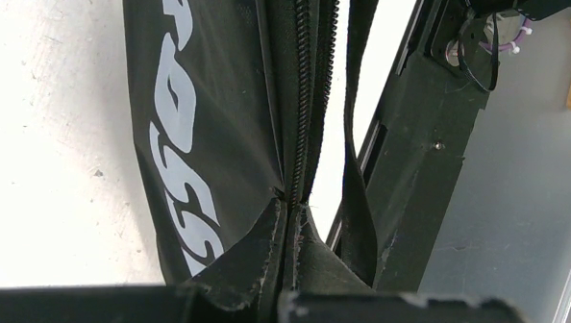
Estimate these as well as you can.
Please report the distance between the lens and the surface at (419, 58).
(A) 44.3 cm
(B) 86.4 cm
A
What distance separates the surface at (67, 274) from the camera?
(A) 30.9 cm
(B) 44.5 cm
A
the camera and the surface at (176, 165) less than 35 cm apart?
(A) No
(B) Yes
B
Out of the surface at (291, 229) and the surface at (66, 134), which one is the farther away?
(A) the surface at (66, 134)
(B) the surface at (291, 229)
A
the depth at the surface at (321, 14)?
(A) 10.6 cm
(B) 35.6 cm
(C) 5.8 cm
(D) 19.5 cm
A
